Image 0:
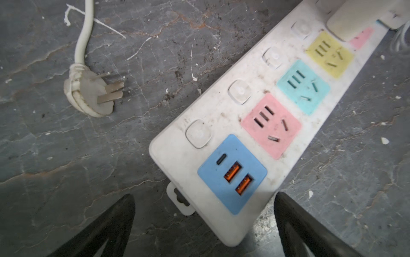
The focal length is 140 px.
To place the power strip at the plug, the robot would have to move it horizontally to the left in the image.
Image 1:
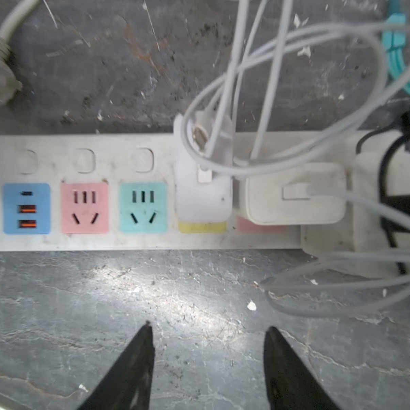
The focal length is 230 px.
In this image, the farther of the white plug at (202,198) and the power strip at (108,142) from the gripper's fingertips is the power strip.
